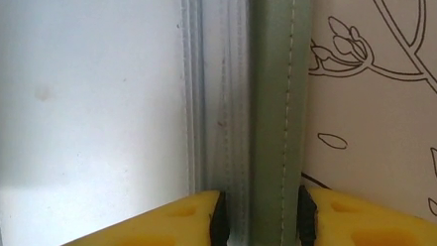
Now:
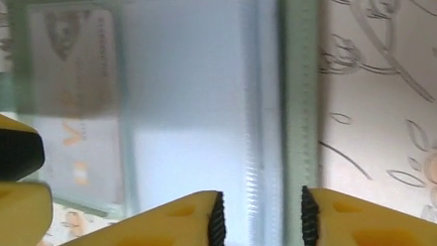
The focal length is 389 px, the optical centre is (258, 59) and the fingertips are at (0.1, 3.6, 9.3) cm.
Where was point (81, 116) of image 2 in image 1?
out of view
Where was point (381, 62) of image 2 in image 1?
[400, 64]
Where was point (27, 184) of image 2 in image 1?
out of view
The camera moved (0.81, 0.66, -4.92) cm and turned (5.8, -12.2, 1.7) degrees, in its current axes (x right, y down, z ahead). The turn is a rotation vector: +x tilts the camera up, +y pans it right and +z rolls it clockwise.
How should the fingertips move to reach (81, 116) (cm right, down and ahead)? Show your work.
Same point in image 1: out of view, so can't triangulate
Depth by eye ≈ 17.4 cm
Right of the camera = (x − centre x) × depth / focal length = (81 − 258) × 17.4 / 389 = -7.9 cm
Down from the camera = (y − centre y) × depth / focal length = (116 − 59) × 17.4 / 389 = 2.5 cm
Offset = (right, down, depth) − fingertips = (-7.9, 2.5, 17.4) − (0.1, 3.6, 9.3) = (-8.0, -1.1, 8.1) cm
Is that point where the fingertips would close? no
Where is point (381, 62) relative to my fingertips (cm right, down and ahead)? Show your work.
Same point in image 1: (400, 64)
Lens distortion: small
Without the rotation = (400, 64) rotated by (-5.8, 12.2, -1.7) degrees = (506, 100)
Disparity in x = 506 − 381 = 125 px
Pixels from centre = 506 − 258 = 248 px
Depth = (focal length × move right − pixels from centre × move ahead) / disparity = (389 × 0.81 − 248 × (-4.92)) / 125 = (315.09 − (-1220.16)) / 125 = 1535.25 / 125 = 12.3 cm
Right of the camera = (x − centre x) × depth / focal length = (381 − 258) × 12.3 / 389 = 3.9 cm
Down from the camera = (y − centre y) × depth / focal length = (62 − 59) × 12.3 / 389 = 0.1 cm
Offset = (right, down, depth) − fingertips = (3.9, 0.1, 12.3) − (0.1, 3.6, 9.3) = (3.8, -3.5, 3.0) cm
Is that point where the fingertips would close? no
